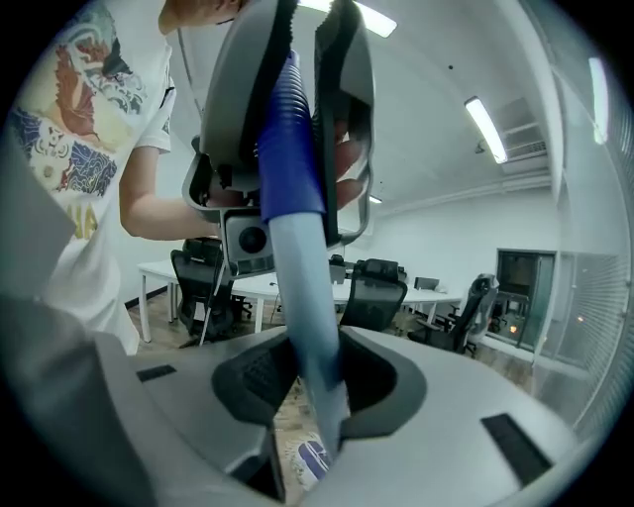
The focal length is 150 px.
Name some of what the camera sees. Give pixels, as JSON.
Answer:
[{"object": "pale shaft", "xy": [305, 297]}]

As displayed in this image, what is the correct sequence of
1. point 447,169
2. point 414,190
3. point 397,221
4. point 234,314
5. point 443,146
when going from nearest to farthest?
1. point 234,314
2. point 443,146
3. point 447,169
4. point 414,190
5. point 397,221

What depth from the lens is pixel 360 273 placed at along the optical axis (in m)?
1.522

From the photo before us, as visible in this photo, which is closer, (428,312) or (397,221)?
(428,312)

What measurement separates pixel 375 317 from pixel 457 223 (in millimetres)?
3326

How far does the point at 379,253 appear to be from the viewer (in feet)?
16.597

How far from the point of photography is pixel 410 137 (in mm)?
2252

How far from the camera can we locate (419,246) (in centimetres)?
365.5

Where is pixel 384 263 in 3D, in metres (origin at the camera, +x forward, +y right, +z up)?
(1.381, 0.640, -0.101)

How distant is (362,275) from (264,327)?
5.792ft

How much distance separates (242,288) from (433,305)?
9.201 feet

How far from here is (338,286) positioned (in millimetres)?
2045

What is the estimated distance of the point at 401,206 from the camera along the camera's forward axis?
167.61 inches

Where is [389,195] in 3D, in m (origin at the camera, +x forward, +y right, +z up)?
(4.559, 2.374, 1.934)

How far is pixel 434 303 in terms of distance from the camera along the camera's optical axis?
2.084 meters

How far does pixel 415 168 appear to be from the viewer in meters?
3.048

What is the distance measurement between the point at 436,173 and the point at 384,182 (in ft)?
4.812

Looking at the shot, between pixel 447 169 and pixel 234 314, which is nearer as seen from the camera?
pixel 234 314
